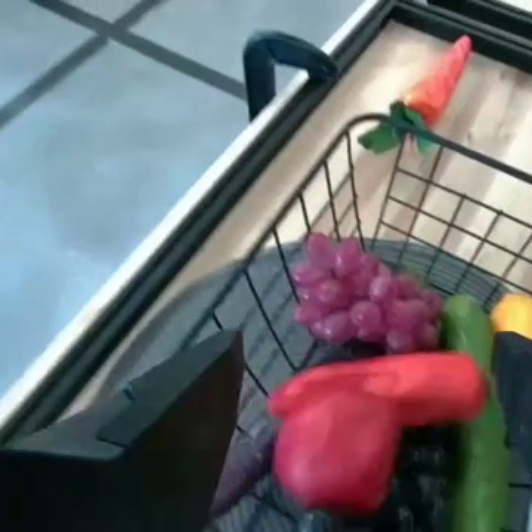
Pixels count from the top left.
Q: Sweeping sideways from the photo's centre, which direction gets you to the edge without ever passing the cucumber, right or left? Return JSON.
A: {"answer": "left"}
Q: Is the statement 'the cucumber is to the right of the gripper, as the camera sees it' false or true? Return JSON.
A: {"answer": "true"}
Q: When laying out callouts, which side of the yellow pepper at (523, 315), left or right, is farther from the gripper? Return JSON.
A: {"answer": "right"}
